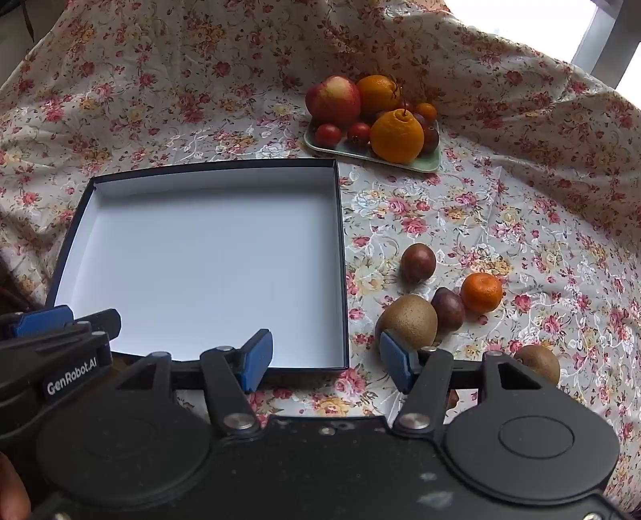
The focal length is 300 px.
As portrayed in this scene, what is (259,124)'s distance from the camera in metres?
0.406

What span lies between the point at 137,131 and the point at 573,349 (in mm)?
675

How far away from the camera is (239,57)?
362mm

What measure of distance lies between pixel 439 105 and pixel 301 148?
9.05 inches

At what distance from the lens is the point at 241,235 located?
30.3 centimetres

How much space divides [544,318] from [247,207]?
36.4cm

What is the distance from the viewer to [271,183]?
326 mm

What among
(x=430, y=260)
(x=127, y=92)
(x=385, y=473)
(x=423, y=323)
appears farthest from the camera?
(x=127, y=92)

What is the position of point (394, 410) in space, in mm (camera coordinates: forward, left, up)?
(229, -55, -126)

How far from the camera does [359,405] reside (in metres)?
0.230

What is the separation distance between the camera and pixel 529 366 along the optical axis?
218mm

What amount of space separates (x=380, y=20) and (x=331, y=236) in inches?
13.15

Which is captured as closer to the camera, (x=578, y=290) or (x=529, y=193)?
(x=578, y=290)

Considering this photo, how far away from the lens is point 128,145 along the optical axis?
0.364 metres

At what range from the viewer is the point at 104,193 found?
1.023 feet

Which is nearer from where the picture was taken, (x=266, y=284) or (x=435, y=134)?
(x=266, y=284)

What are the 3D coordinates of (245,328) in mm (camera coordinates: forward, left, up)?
(259, 75, -59)

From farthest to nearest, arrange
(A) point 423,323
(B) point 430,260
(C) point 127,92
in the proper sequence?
1. (C) point 127,92
2. (B) point 430,260
3. (A) point 423,323

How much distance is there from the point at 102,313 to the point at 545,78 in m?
0.567

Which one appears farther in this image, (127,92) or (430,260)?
(127,92)

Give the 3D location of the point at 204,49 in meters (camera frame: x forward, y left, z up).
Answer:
(0.334, 0.186, 0.321)

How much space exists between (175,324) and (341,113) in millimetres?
317

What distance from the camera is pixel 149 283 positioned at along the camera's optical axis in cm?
27.2
